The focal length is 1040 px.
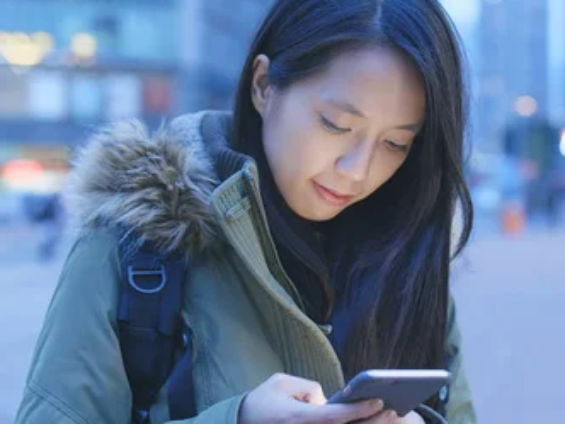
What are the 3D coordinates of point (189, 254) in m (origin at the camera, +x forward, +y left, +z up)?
(1.61, 0.14, -0.07)

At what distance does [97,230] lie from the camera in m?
1.61

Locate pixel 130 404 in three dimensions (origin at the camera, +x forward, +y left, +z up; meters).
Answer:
(1.54, 0.22, -0.28)

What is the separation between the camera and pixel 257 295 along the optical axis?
162cm

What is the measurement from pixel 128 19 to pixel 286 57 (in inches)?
1796

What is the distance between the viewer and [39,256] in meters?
21.4

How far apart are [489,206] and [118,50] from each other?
1753 cm

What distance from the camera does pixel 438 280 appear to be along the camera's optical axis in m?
1.89

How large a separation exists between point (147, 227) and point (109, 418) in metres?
0.29

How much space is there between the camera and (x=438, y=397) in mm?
1832

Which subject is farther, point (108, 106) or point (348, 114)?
point (108, 106)

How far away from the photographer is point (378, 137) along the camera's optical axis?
170cm

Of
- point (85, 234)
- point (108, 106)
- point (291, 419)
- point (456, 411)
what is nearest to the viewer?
point (291, 419)

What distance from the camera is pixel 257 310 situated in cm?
164

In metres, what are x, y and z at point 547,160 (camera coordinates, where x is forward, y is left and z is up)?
(41.98, -10.88, 2.10)

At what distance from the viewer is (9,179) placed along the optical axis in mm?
44927

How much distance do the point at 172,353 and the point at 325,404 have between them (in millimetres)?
299

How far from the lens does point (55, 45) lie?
45322 mm

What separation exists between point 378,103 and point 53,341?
62 centimetres

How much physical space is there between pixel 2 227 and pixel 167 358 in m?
35.0

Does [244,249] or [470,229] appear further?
[470,229]

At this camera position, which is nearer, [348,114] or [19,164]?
[348,114]

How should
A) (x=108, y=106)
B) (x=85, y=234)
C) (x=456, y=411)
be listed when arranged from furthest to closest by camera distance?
(x=108, y=106), (x=456, y=411), (x=85, y=234)
